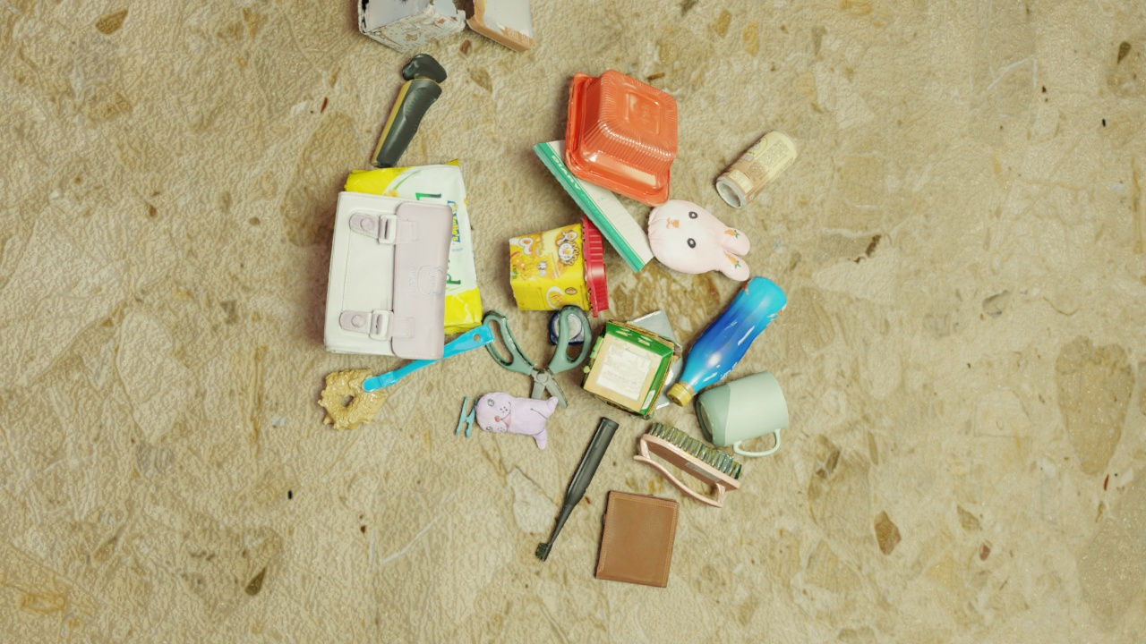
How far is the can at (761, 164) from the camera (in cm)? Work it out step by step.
Opposite edges: (721, 199), (790, 137)
Actual span across the view: about 13.3 cm
Span in pixels = sqrt((790 - 721)^2 + (199 - 137)^2) = 93 px
Focal length: about 820 px
Depth = focal length * actual span / span in pixels = 820 * 13.3 / 93 = 117.3 cm
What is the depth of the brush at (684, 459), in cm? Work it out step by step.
Opposite edges: (638, 440), (737, 489)
Actual span across the view: about 15.2 cm
Span in pixels = sqrt((737 - 638)^2 + (489 - 440)^2) = 110 px
Depth = focal length * actual span / span in pixels = 820 * 15.2 / 110 = 113.3 cm
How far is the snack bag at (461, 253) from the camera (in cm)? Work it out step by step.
Opposite edges: (425, 165), (449, 335)
Actual span across the view: about 23.2 cm
Span in pixels = sqrt((449 - 425)^2 + (335 - 165)^2) = 172 px
Depth = focal length * actual span / span in pixels = 820 * 23.2 / 172 = 110.6 cm
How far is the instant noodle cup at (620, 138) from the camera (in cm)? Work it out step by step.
Opposite edges: (620, 72), (621, 195)
Actual span across the view: about 16.6 cm
Span in pixels = sqrt((621 - 620)^2 + (195 - 72)^2) = 123 px
Depth = focal length * actual span / span in pixels = 820 * 16.6 / 123 = 110.7 cm
